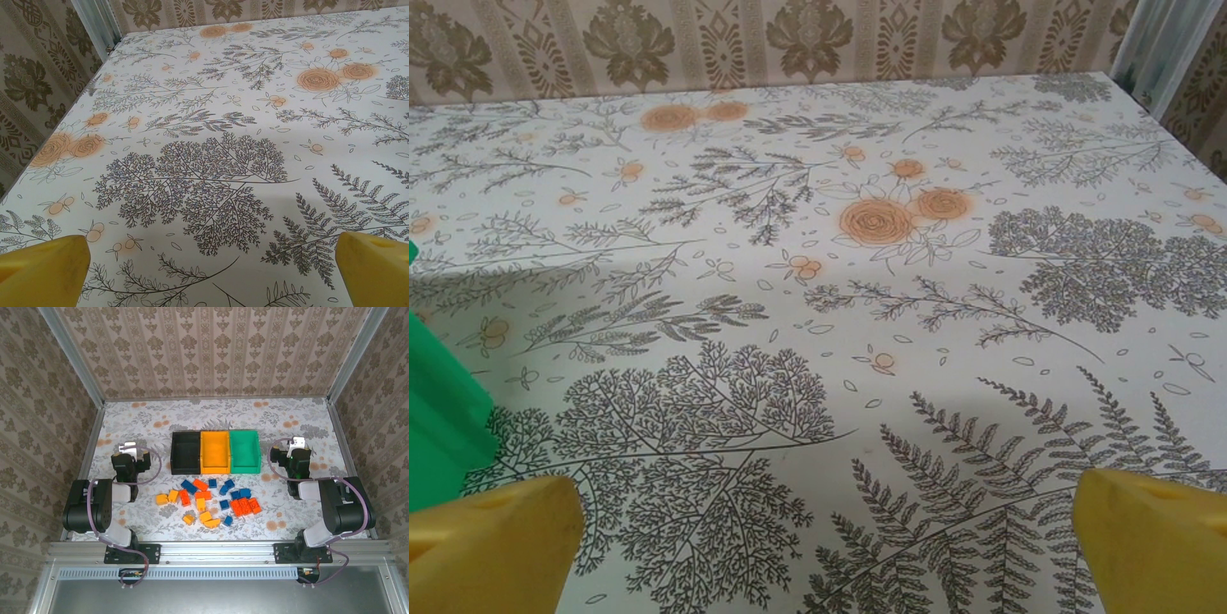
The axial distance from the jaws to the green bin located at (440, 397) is 0.059 meters.
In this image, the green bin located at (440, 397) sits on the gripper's left.
